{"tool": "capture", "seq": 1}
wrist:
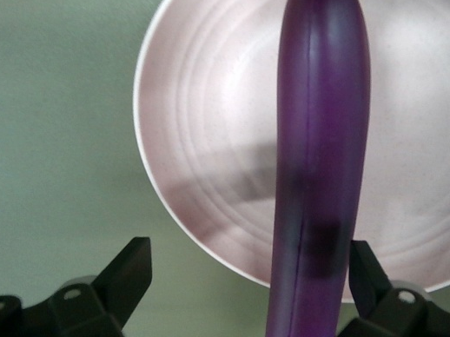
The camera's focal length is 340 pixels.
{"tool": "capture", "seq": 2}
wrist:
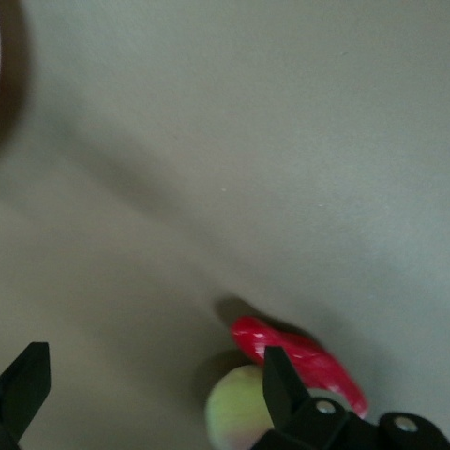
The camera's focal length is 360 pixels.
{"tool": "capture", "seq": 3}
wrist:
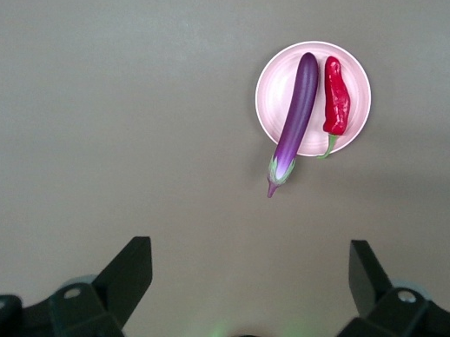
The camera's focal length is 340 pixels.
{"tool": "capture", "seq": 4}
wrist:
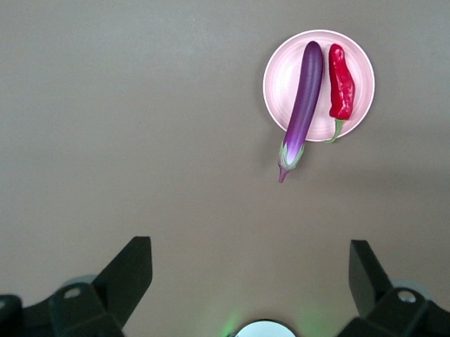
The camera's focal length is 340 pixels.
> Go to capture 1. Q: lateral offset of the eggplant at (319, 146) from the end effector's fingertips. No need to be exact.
right 27 mm
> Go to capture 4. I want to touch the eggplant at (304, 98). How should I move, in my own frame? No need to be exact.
right 64 mm; up 83 mm; forward 413 mm
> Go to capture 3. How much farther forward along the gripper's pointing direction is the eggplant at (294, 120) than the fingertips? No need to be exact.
390 mm
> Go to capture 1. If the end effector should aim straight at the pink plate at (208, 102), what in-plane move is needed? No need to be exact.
left 22 mm; up 76 mm
